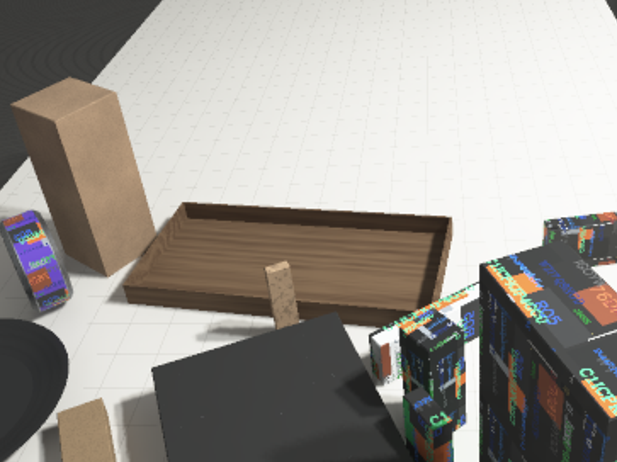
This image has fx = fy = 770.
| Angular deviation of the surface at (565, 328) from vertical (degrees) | 90 |
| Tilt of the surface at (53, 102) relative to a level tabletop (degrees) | 0 |
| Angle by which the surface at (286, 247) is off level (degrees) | 0 |
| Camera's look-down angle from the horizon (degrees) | 35 |
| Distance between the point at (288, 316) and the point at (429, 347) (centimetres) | 16 |
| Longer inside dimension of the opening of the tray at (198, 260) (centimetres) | 26 |
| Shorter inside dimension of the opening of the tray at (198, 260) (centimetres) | 12 |
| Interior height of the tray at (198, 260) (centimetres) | 2 |
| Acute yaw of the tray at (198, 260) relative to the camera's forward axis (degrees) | 69 |
